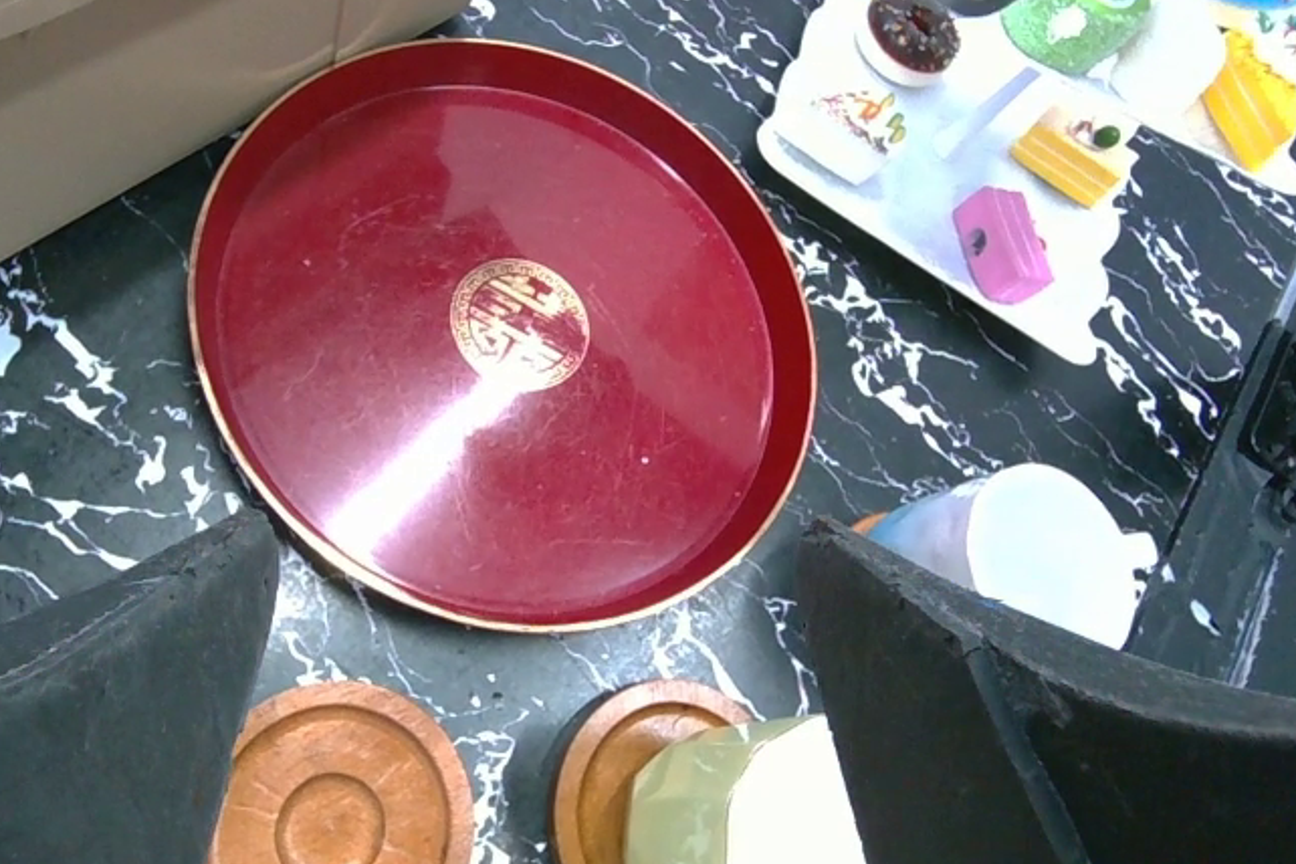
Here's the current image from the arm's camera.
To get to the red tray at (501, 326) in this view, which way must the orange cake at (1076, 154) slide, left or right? left
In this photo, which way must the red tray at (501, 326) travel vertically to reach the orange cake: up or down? up
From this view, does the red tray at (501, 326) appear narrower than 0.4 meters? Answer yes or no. yes
